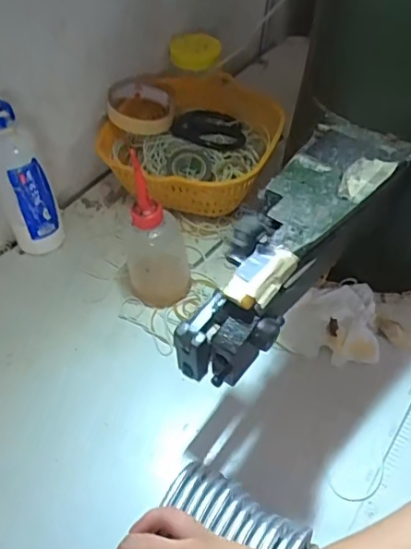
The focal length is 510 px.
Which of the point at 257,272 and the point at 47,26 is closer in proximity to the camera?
the point at 257,272

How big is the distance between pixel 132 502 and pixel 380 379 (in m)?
0.259

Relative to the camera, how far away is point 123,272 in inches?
22.38

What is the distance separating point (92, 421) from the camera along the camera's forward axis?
475mm

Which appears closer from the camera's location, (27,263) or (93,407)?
(93,407)

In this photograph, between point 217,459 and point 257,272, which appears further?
point 217,459

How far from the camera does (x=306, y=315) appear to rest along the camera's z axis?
20.98 inches

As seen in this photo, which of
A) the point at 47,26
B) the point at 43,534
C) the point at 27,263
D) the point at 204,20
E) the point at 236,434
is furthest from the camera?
the point at 204,20

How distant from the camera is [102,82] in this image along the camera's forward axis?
0.617m

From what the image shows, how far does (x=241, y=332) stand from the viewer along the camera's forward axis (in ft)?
1.091

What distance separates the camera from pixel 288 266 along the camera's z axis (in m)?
0.353

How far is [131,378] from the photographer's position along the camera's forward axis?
503 mm

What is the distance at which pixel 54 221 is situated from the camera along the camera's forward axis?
574 mm

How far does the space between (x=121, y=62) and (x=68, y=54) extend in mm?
83

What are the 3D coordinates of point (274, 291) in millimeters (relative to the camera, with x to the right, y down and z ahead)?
(46, 11, 341)

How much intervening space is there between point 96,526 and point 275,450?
0.537ft

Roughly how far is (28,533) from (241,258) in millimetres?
286

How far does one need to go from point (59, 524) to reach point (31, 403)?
116 millimetres

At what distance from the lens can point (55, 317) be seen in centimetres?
54.7

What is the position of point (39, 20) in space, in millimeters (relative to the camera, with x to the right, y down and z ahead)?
(-167, -254, 525)

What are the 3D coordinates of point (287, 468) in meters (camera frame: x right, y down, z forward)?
(0.071, 0.168, 0.438)

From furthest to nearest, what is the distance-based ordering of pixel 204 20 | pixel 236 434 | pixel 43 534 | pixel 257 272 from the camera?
pixel 204 20 > pixel 236 434 > pixel 43 534 > pixel 257 272

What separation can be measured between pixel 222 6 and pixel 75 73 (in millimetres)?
306
